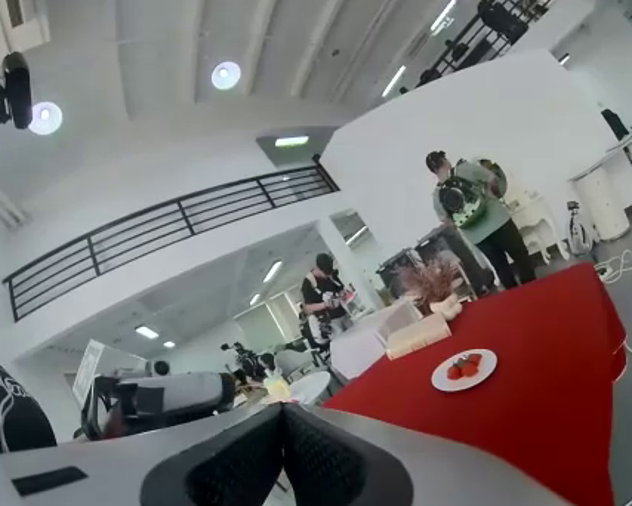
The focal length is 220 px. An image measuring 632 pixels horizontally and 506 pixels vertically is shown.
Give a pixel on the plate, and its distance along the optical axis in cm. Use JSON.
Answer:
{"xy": [462, 369], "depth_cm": 39.6}

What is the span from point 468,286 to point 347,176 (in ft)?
9.931

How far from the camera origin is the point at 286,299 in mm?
5651

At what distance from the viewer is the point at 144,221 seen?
293.3 centimetres

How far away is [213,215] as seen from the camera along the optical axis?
3490 mm

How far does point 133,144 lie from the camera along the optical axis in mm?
3312

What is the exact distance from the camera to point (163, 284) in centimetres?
276.3

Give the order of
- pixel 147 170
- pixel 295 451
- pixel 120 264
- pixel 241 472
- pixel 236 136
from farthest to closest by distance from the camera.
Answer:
pixel 236 136
pixel 147 170
pixel 120 264
pixel 295 451
pixel 241 472

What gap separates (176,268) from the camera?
9.282 ft

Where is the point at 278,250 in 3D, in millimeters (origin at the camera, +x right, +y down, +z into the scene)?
(-710, -53, 4315)

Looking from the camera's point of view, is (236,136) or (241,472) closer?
(241,472)

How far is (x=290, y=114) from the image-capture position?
5.201 meters

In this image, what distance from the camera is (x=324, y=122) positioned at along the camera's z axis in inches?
218.46

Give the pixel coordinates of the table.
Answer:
(545,406)

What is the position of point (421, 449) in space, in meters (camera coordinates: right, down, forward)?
(0.039, 0.064, 0.056)

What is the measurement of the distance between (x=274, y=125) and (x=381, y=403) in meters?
5.571

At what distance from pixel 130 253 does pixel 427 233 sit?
4.484 metres

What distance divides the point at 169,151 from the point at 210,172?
937 mm

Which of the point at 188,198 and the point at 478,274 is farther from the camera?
the point at 188,198
